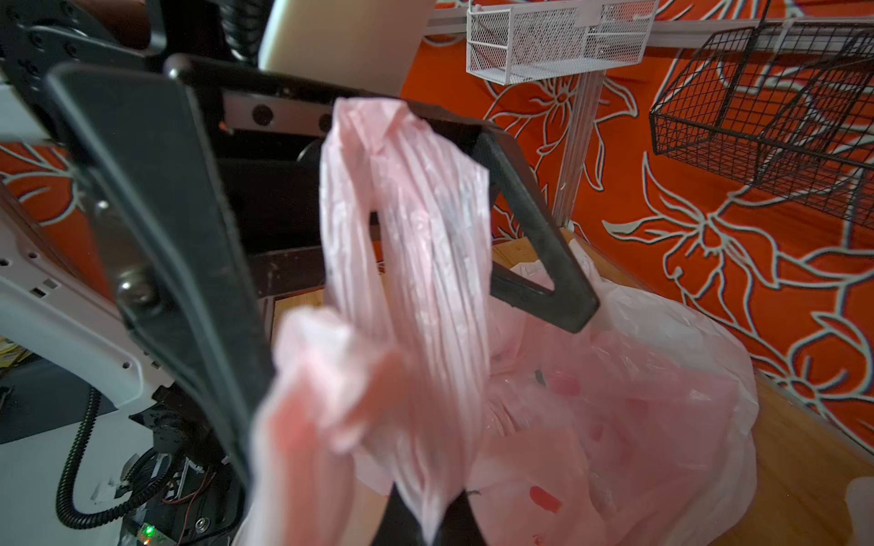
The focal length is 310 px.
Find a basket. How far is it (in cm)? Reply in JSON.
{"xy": [538, 40], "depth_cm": 43.2}
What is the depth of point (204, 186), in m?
0.063
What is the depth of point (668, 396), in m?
0.387
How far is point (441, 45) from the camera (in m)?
0.538
